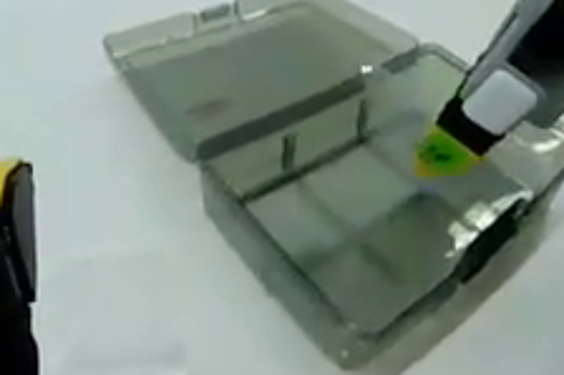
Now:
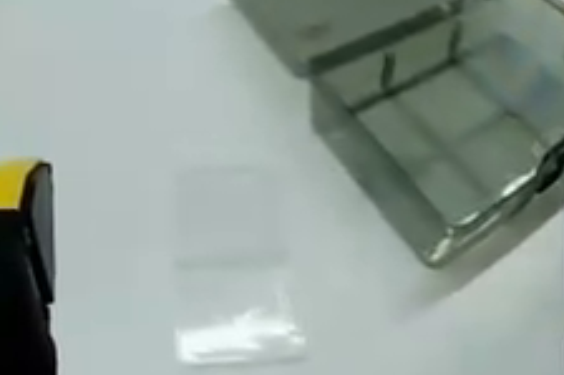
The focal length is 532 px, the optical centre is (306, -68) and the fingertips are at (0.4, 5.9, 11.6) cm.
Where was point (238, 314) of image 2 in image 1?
out of view
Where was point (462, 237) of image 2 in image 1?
[377, 336]
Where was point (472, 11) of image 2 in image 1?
[379, 86]
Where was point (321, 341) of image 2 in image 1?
out of view
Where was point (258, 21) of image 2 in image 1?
[147, 97]
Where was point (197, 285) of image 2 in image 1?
out of view
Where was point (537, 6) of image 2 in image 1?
[452, 78]
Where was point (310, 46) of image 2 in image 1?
[204, 126]
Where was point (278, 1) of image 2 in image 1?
[169, 74]
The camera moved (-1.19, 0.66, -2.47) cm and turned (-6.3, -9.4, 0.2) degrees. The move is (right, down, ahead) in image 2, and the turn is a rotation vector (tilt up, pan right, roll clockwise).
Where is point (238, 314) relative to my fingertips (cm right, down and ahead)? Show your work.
Match in image 1: out of view, so can't triangulate
Estimated depth ≈ 18.0 cm
Right of the camera ≈ -2.9 cm
Down from the camera ≈ 16.1 cm
From the fingertips = (right, down, depth) - fingertips = (-2.9, 16.1, 18.0) - (0.4, 5.9, 11.6) = (-3.3, 10.2, 6.4) cm
Between the fingers? no
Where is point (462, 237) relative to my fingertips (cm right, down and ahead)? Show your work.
Match in image 1: (377, 336)
Lens distortion: too large to triangulate
Estimated depth ≈ 18.4 cm
Right of the camera ≈ 6.3 cm
Down from the camera ≈ 12.5 cm
From the fingertips = (right, down, depth) - fingertips = (6.3, 12.5, 18.4) - (0.4, 5.9, 11.6) = (5.9, 6.6, 6.8) cm
Between the fingers? no
